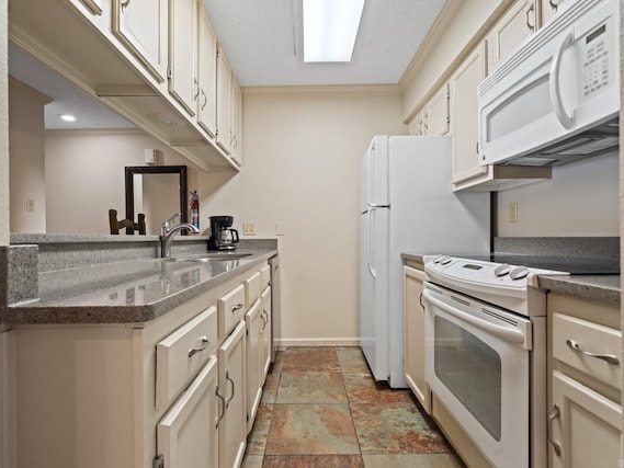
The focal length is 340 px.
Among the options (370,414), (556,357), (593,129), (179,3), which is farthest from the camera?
(370,414)

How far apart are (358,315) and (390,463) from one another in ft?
5.48

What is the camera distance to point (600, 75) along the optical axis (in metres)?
0.96

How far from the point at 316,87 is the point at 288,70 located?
1.26 feet

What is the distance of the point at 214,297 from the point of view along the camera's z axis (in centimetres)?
104

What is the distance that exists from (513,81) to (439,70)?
3.74 ft

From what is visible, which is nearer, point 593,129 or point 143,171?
point 593,129

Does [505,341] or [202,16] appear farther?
[202,16]

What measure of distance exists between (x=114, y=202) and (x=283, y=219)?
67.6 inches

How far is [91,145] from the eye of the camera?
1.36 m

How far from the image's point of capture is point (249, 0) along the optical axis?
1.98 metres

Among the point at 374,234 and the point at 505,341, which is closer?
the point at 505,341

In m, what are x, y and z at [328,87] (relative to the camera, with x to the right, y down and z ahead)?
(0.15, -1.34, 3.11)

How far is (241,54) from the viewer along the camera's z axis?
2542mm

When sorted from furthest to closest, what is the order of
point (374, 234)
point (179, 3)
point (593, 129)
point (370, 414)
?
point (374, 234), point (370, 414), point (179, 3), point (593, 129)

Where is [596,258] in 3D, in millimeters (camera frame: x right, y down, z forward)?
(1200, 102, 1449)

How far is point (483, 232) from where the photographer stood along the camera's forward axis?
2.16 meters

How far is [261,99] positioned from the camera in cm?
315

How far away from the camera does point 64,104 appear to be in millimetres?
1205

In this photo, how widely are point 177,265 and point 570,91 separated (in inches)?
62.7

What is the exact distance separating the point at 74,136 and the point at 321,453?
1685mm

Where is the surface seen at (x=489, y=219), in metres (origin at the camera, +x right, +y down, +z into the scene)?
(1.13, -0.09, 2.17)

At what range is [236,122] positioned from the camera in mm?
2876
